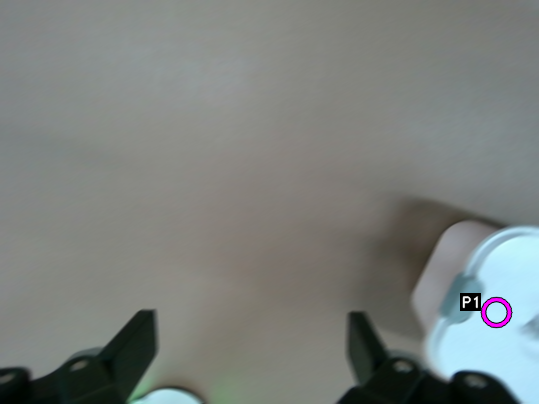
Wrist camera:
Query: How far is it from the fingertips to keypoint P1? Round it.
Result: The distance separating keypoint P1 from the fingertips is 41 cm.
